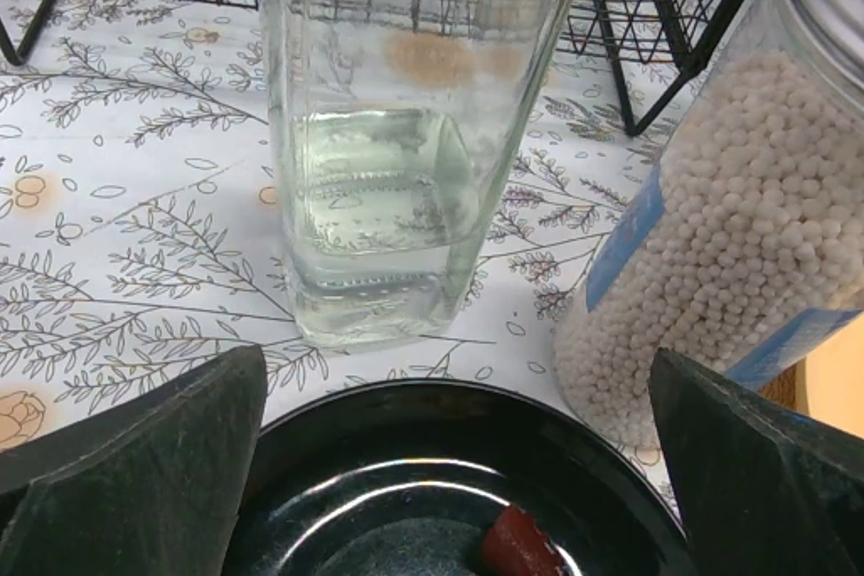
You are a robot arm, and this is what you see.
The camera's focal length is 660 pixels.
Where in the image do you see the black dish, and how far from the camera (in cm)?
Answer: (x=361, y=548), 17.3 centimeters
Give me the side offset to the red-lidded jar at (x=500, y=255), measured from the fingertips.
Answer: I can't find the red-lidded jar in this picture.
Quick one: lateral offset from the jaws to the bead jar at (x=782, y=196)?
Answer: 5.9 centimeters right
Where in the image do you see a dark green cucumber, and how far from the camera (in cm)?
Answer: I can't answer that: there isn't a dark green cucumber in the photo.
